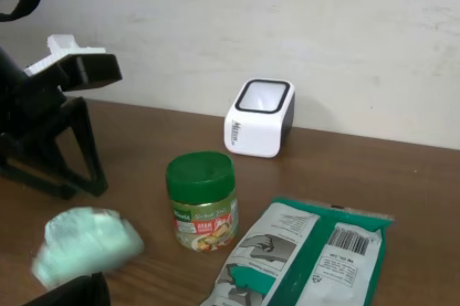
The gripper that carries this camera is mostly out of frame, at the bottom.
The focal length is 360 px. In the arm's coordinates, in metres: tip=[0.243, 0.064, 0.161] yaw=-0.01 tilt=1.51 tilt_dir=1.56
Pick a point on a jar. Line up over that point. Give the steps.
Jar: at (199, 172)
Where the gripper would land: below the picture
Offset right in the picture ≈ -0.074 m
Offset up in the picture ≈ 0.228 m
Picture right, in the arm's axes = (cos(yaw), sin(yaw)) = (cos(-0.01), sin(-0.01)) = (1.000, -0.010)
Picture up, in the arm's axes = (-sin(yaw), cos(yaw)) = (0.010, 1.000)
Move = offset right × picture right + offset up × picture up = -0.074 × (1.000, -0.010) + 0.228 × (0.010, 1.000) = (-0.072, 0.229) m
New position = tip + move = (0.243, 0.064) + (-0.072, 0.229) = (0.171, 0.293) m
Distance to move = √((-0.072)² + 0.229²) = 0.240 m
Lined up before the move (within 0.02 m)? 0.240 ≥ 0.02, so no
